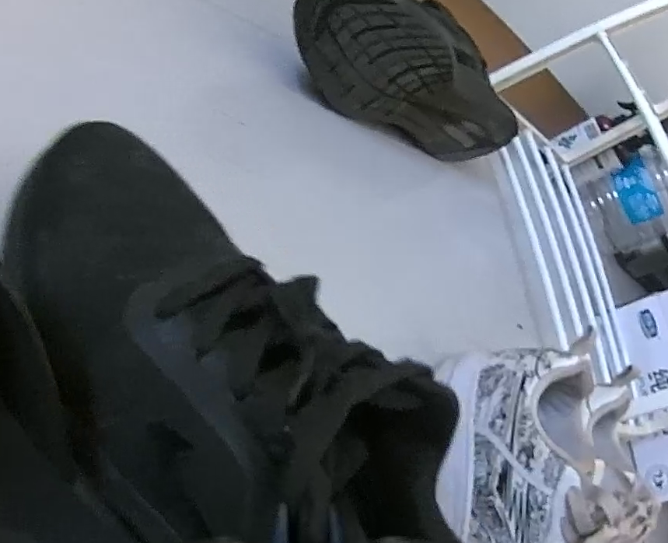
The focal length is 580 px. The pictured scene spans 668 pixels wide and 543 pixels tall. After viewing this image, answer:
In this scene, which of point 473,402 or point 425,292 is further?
point 425,292

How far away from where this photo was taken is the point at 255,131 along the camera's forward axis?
39.1 cm

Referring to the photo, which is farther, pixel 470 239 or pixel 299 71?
pixel 470 239

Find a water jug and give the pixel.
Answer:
[666, 190]

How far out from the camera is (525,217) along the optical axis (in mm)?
622

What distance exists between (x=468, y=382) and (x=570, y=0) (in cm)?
58.2

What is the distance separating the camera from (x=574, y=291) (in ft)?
2.251

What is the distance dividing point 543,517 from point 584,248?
0.525 metres

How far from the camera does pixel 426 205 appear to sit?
0.532m

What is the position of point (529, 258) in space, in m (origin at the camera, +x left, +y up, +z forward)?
(-0.238, 0.021, 0.670)

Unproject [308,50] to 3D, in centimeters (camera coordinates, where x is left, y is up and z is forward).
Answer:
(1.7, 16.4, 39.9)

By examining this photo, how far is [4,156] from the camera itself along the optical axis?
24.6cm

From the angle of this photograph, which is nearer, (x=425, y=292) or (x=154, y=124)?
(x=154, y=124)

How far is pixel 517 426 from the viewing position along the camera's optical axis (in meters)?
0.346

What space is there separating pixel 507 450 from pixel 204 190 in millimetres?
249

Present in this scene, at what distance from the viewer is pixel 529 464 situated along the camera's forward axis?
329 mm

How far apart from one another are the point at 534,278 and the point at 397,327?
31.2cm

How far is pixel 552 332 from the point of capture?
63.6 cm
